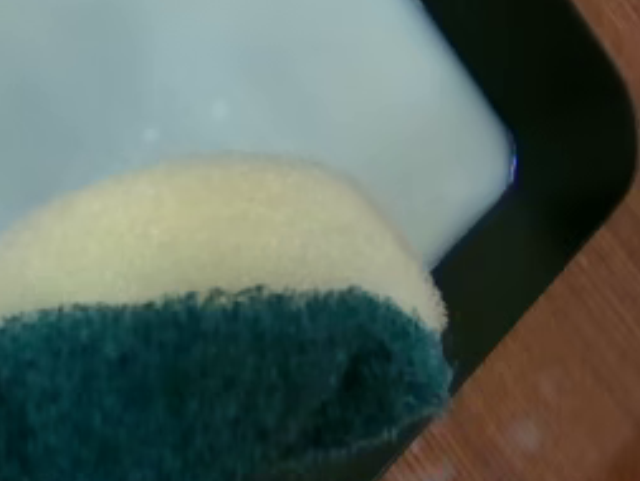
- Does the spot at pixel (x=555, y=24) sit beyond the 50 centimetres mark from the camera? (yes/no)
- No.
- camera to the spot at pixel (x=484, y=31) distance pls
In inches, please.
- It's 9.6 inches away.
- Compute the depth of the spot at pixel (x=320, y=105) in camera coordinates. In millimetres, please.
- 230 millimetres.
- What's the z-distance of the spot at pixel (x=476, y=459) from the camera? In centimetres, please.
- I'd say 24.9 centimetres.
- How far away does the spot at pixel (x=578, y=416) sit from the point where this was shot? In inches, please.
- Looks like 10.6 inches.
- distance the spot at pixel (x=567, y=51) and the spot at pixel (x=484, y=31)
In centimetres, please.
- That's roughly 2.4 centimetres.
